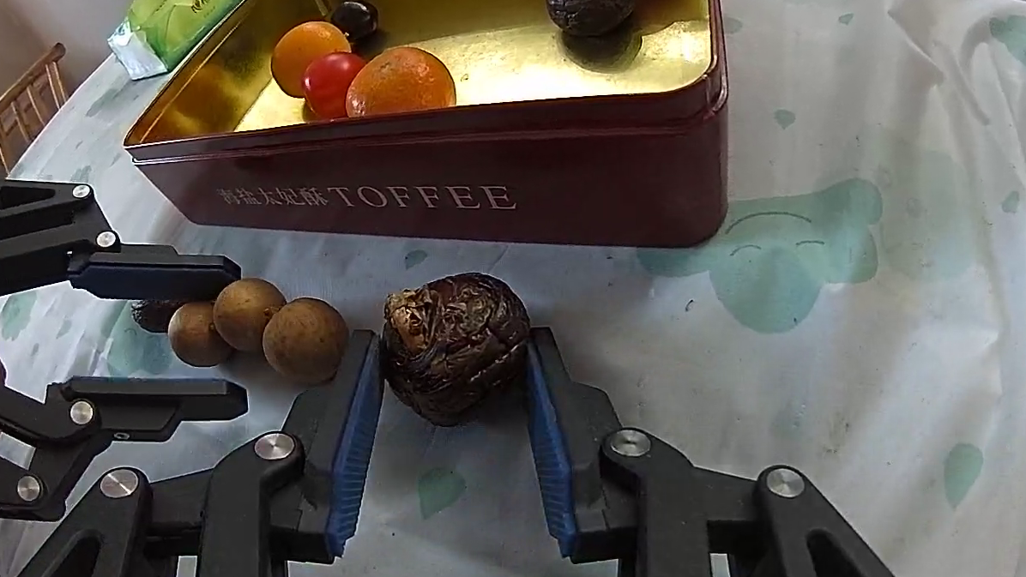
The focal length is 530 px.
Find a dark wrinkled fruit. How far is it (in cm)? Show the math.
Position in the image: (455, 338)
Edges: (436, 281), (476, 408)
Span in pixels = √((476 − 436)² + (408 − 281)²) = 133 px
Actual span ≈ 2.9 cm
Depth = focal length × actual span ÷ span in pixels = 530 × 2.9 ÷ 133 = 11.6 cm
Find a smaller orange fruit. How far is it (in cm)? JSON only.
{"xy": [402, 78], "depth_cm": 17.8}
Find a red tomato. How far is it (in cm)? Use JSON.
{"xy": [330, 75], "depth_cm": 21.5}
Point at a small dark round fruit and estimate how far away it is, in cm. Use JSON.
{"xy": [197, 345], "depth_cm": 15.3}
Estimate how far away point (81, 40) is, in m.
1.660
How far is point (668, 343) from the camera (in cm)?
11.6
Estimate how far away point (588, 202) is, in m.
0.129
